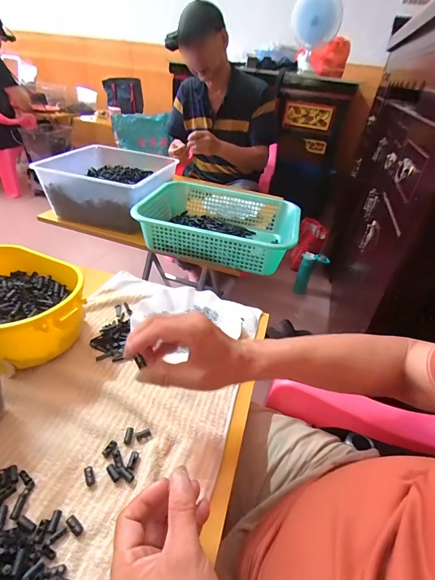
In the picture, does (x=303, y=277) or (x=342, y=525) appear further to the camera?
(x=303, y=277)

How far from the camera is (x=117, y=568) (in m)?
0.23

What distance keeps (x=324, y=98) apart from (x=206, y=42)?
71.6cm

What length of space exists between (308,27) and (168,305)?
64.61 inches

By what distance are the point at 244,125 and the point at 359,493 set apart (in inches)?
55.07

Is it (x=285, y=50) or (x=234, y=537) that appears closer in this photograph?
(x=234, y=537)

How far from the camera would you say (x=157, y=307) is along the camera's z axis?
22.53 inches

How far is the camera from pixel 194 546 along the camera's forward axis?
0.747 feet

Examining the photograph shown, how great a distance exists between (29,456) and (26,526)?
0.07 metres

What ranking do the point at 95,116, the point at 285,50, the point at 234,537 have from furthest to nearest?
the point at 95,116 > the point at 285,50 > the point at 234,537

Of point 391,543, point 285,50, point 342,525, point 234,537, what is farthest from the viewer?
point 285,50

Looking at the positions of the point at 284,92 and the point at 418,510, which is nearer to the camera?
the point at 418,510

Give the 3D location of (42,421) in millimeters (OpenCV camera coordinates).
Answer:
(-222, 167, 393)

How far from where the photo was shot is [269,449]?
450 millimetres

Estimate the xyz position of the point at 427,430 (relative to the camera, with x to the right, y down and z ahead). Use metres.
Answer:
(0.293, 0.195, 0.437)

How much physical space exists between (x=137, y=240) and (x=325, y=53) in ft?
5.49

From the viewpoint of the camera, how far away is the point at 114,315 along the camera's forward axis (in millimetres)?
562

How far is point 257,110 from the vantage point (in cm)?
146.0

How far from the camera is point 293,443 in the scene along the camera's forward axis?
457 millimetres

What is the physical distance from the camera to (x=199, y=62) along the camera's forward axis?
1.19m

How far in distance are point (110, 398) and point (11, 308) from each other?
0.671 ft

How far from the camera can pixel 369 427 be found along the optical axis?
46.7cm

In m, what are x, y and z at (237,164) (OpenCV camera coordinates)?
(0.090, -0.555, 1.372)
